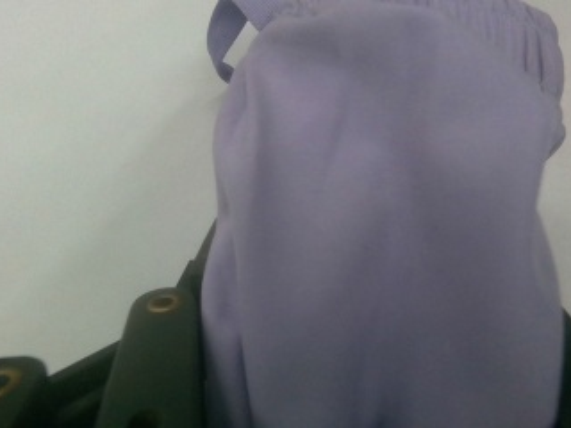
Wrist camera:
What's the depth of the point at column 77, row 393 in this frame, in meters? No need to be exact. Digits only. 0.06
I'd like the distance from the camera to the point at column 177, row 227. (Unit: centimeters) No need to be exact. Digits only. 13
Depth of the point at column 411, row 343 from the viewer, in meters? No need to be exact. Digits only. 0.07
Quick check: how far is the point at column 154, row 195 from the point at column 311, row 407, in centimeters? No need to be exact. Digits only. 10
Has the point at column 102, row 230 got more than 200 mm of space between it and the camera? no
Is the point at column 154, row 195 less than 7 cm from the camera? no
